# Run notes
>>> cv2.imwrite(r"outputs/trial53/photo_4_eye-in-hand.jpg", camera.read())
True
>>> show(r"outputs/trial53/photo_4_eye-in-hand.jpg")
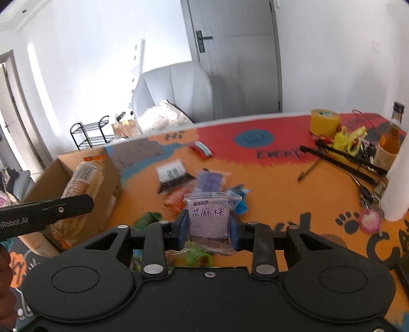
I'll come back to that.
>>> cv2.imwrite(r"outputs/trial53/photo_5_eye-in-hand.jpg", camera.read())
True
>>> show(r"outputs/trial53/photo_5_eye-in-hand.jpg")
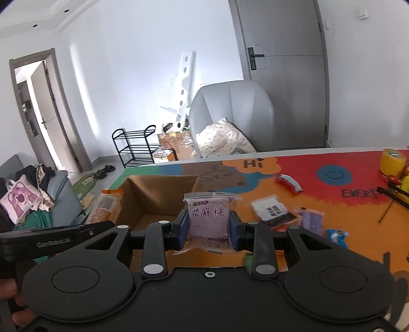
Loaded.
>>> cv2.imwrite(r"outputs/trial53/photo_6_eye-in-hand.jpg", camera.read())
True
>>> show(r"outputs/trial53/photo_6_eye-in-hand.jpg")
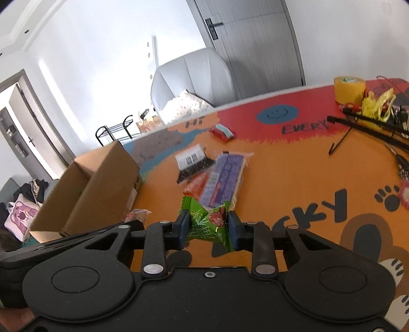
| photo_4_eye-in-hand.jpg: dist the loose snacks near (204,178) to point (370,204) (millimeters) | 280 |
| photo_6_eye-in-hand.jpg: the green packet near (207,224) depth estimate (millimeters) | 121 |
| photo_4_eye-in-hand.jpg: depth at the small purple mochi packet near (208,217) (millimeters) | 130 |
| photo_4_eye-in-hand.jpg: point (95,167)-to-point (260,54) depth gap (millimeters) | 1414 |
